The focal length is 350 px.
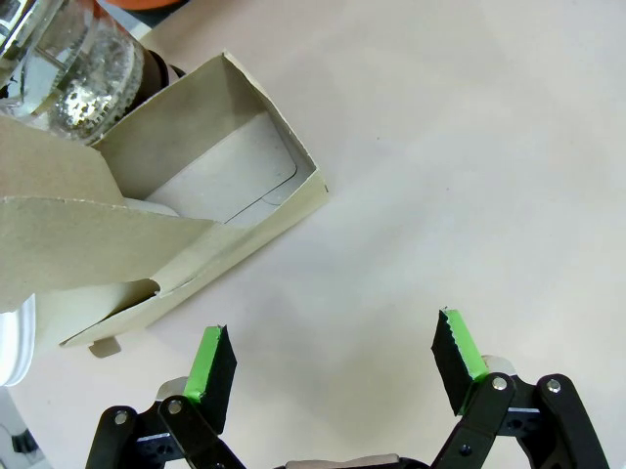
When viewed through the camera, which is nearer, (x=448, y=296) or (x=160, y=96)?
(x=160, y=96)

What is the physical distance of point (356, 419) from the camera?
9.17 inches

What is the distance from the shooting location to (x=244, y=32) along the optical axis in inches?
10.26

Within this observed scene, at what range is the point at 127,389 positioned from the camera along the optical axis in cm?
26.0

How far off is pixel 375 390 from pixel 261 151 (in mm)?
190

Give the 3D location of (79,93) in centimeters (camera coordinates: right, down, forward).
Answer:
(-12.5, -7.9, 15.0)

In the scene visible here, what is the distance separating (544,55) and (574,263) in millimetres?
174

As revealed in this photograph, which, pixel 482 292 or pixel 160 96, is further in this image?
pixel 482 292

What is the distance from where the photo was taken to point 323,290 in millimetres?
242

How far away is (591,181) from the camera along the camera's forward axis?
216 mm

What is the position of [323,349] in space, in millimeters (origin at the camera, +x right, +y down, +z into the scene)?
(7, 76, 239)

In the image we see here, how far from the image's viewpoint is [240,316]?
0.816 ft

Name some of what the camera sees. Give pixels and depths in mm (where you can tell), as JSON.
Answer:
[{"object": "glass jug", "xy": [73, 63]}, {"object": "carrier", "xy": [197, 187], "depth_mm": 258}]

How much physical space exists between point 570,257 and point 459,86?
0.506 feet

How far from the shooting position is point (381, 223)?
9.39 inches

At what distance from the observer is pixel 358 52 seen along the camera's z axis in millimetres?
247

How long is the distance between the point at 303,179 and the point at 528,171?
167 millimetres
